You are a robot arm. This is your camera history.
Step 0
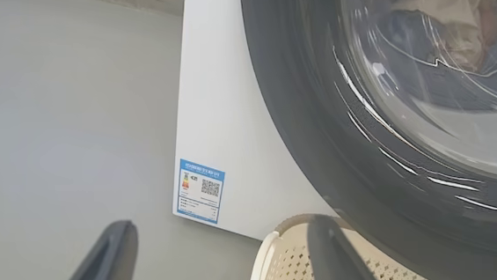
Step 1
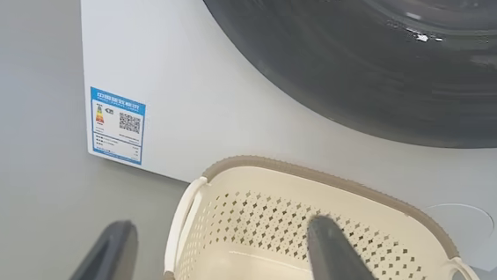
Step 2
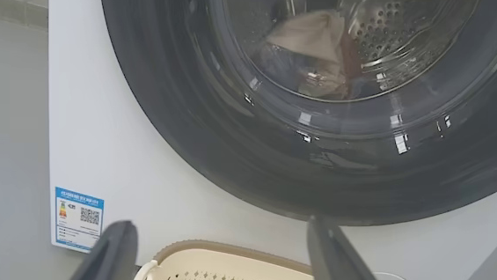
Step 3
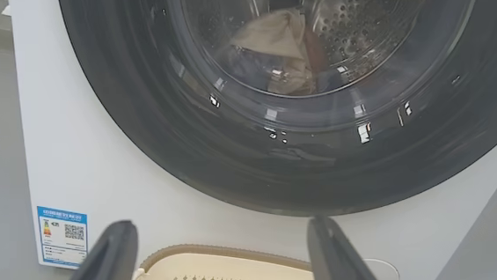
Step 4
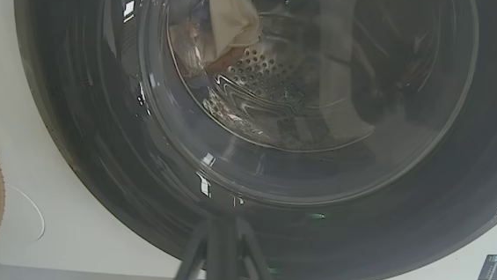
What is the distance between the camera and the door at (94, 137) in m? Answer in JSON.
{"value_m": 0.39}

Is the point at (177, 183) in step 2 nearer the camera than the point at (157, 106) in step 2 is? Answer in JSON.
{"value": false}

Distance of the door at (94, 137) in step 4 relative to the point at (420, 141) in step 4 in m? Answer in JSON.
{"value_m": 0.30}

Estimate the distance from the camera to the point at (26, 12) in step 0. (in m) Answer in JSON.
{"value_m": 1.12}

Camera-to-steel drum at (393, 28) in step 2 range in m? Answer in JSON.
{"value_m": 0.49}

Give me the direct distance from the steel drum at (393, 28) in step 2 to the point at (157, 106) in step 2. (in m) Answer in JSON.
{"value_m": 0.28}

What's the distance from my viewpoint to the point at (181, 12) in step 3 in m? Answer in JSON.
{"value_m": 0.45}

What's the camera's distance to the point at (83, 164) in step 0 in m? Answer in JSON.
{"value_m": 0.72}

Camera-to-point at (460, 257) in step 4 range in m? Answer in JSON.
{"value_m": 0.48}

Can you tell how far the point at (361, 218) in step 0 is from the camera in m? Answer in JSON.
{"value_m": 0.44}

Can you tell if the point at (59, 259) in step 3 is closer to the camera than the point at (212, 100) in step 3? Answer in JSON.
{"value": false}

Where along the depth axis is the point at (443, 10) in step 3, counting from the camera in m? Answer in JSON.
{"value_m": 0.43}

